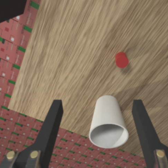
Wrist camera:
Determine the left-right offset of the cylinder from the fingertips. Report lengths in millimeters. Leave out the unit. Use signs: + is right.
50

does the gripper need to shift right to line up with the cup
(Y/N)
Y

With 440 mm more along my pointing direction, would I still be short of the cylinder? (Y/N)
N

